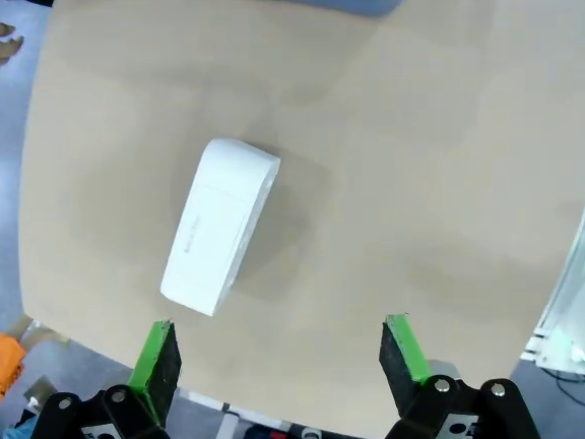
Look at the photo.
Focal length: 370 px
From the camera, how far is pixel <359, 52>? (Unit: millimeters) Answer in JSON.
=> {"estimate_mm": 288}
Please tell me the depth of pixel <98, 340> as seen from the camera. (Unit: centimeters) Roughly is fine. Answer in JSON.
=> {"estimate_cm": 39}
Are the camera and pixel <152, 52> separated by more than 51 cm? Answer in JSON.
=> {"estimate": false}
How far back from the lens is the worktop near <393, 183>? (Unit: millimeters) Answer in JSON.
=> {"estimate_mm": 309}
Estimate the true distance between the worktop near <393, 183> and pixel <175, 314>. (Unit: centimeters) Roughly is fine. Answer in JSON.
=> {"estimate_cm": 25}
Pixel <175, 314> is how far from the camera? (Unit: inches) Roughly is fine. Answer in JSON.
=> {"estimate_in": 14}
